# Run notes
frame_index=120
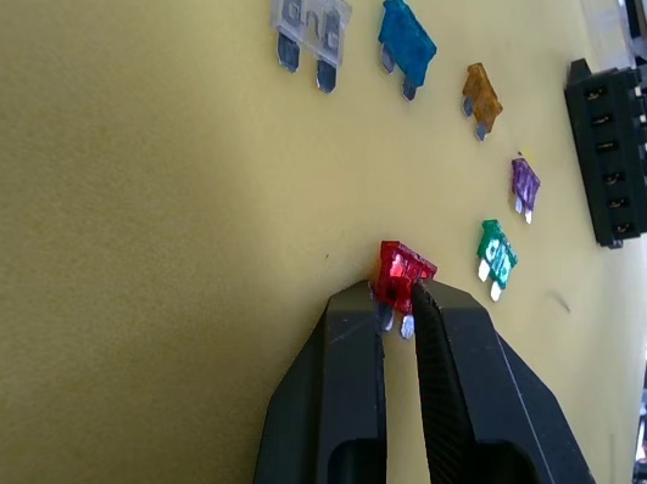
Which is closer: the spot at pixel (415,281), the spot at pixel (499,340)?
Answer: It looks like the spot at pixel (499,340) is nearer.
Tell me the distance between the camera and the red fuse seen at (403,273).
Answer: 11cm, roughly.
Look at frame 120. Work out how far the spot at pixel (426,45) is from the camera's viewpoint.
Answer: Looks like 13cm.
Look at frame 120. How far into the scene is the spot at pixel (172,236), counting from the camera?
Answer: About 7cm.
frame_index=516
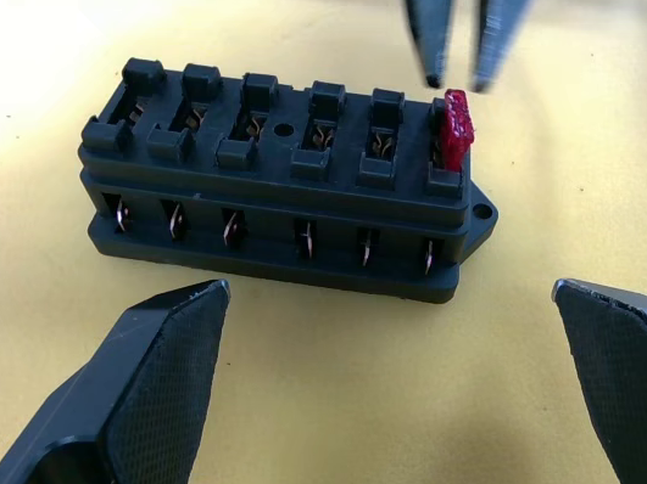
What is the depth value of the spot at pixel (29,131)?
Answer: Close to 16cm.
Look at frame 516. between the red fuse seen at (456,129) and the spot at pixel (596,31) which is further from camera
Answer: Looks like the spot at pixel (596,31).
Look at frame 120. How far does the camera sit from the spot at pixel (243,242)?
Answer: About 8cm.
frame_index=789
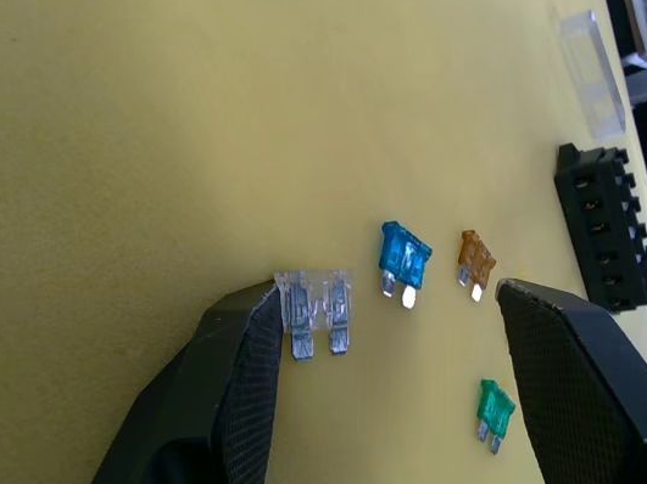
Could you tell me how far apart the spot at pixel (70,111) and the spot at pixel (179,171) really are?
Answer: It comes to 2cm.
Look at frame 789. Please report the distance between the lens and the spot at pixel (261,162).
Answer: 10cm from the camera.
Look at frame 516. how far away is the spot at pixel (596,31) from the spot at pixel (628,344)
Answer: ~17cm
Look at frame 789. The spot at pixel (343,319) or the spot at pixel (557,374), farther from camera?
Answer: I think the spot at pixel (343,319).
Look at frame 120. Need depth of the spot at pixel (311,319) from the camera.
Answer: It's 9cm away.
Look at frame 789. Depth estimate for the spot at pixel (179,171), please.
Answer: Somewhere near 9cm.
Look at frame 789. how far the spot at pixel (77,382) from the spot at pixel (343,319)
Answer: Around 5cm.
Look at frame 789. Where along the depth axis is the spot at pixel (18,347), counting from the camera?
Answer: 7cm, roughly.
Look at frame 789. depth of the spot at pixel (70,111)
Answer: Estimated at 8cm.
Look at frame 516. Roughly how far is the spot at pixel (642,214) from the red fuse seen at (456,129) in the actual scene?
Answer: 8cm or so.
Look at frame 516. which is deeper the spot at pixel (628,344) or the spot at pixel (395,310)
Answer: The spot at pixel (395,310) is the more distant one.
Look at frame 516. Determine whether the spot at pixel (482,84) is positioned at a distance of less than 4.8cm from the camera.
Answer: no
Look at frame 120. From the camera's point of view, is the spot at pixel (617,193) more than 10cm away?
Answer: yes
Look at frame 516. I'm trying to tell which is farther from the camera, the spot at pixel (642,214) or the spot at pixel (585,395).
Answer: The spot at pixel (642,214), I'd say.
